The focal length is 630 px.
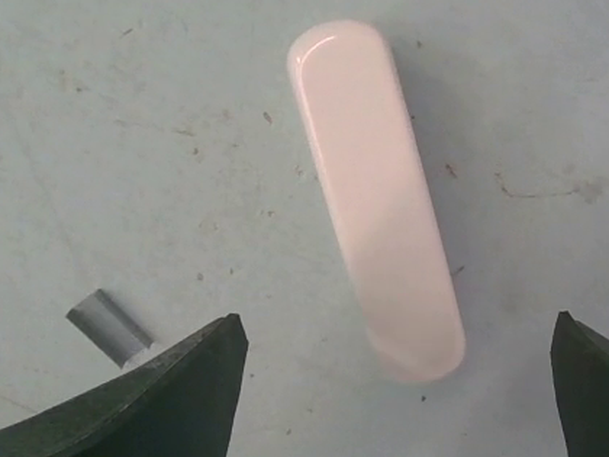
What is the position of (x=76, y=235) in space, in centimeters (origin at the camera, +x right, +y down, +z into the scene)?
(-7.3, 0.3, 21.7)

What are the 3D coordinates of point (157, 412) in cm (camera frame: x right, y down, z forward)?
(-2.2, 2.8, 9.8)

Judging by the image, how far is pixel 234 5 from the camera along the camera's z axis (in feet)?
0.64

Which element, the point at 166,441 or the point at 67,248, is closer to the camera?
the point at 166,441

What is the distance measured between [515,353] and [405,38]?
12.4cm

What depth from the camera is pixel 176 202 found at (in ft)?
0.70

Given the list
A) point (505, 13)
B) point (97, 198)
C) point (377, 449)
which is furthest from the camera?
point (377, 449)

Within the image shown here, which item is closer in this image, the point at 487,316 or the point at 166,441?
the point at 166,441

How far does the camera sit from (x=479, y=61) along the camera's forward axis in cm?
19.8

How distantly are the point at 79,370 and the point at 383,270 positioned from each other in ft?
0.40

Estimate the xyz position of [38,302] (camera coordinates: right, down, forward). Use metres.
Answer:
(-0.088, 0.025, 0.225)

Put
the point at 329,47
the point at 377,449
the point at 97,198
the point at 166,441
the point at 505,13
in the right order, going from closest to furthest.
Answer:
1. the point at 166,441
2. the point at 329,47
3. the point at 505,13
4. the point at 97,198
5. the point at 377,449

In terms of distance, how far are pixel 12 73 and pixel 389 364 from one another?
0.463 feet

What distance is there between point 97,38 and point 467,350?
162 mm

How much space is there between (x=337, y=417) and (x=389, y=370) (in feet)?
0.21

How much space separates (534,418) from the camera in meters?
0.24

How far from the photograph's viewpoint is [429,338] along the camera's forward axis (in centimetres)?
18.0

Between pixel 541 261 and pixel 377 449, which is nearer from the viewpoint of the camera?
pixel 541 261

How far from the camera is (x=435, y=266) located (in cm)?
17.6

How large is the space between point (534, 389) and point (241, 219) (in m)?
0.13

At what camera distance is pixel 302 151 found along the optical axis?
20.8 centimetres

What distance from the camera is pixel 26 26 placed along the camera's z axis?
0.20 metres

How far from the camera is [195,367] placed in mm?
115
